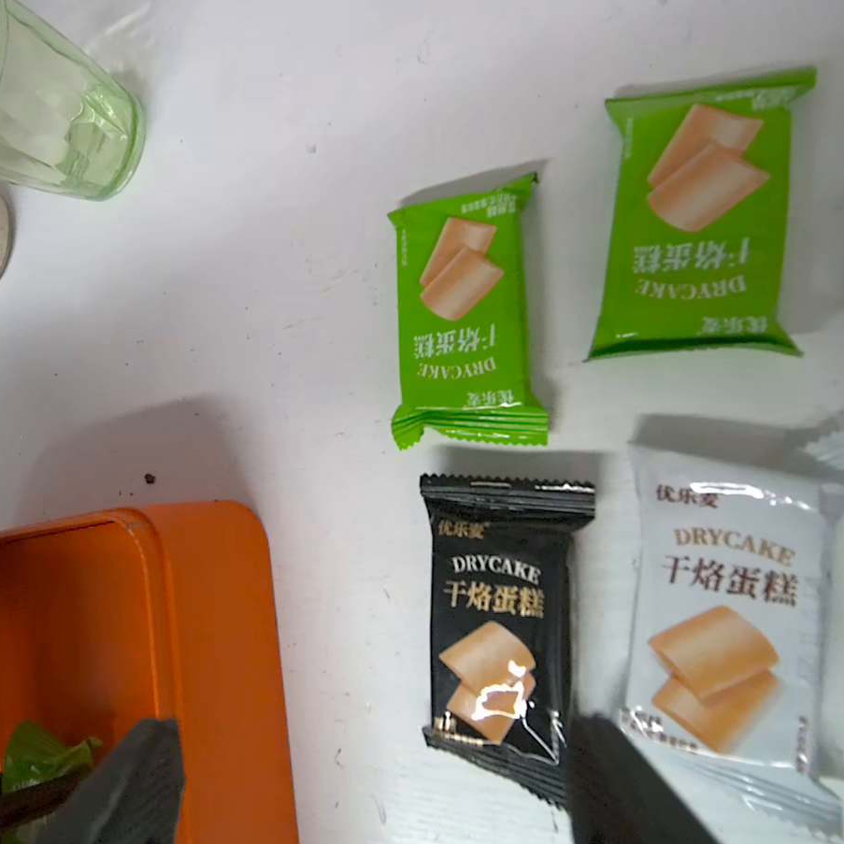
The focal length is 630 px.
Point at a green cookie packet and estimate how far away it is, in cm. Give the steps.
Position in the image: (697, 242)
Edge pixels: (694, 348), (709, 88)
Apparent size = √((709 − 694)² + (348 − 88)²) = 260 px
True size ≈ 6.9 cm
Distance = focal length × true size / apparent size = 630 × 6.9 / 260 = 16.7 cm
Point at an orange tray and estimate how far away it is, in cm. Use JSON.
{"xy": [106, 620], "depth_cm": 28.7}
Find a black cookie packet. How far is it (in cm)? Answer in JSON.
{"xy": [505, 526], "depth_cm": 19.1}
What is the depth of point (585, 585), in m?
0.19
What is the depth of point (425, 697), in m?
0.21
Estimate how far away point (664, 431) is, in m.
0.19
